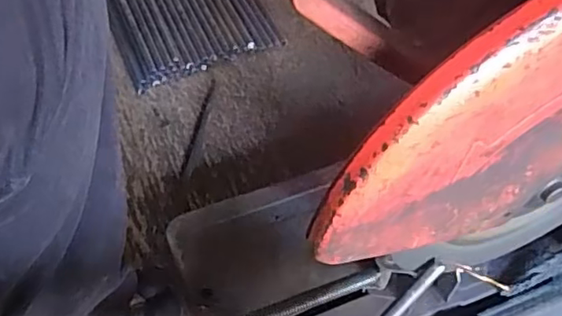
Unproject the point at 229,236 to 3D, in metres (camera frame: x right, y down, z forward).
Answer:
(-0.058, 0.088, 0.670)

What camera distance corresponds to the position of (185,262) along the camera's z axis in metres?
0.650

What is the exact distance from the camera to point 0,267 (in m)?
0.455

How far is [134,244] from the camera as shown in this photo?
2.413 feet

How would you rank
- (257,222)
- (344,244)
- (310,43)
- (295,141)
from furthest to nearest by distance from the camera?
(310,43) → (295,141) → (257,222) → (344,244)

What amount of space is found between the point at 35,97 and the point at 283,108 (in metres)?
0.543

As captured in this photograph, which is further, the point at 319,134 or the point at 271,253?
the point at 319,134

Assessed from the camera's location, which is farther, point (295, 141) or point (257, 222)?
point (295, 141)

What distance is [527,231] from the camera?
1.668ft

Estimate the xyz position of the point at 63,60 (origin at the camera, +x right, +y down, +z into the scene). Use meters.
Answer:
(-0.134, -0.060, 0.367)

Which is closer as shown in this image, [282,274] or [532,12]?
[532,12]

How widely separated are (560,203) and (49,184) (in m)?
0.396

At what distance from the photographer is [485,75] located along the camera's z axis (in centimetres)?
28.0

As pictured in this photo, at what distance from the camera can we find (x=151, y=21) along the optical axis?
0.933 meters

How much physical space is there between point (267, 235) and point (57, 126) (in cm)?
33.5

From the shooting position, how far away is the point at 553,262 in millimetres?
611

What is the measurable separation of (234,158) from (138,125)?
0.149 m

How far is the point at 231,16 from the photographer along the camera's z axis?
37.79 inches

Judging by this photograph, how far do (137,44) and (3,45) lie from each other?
573mm

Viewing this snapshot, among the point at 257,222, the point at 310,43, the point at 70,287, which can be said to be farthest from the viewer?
the point at 310,43

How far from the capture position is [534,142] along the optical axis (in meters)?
0.330

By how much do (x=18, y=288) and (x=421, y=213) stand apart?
335 millimetres

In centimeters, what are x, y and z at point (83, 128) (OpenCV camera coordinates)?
(-13.7, -2.0, 41.3)
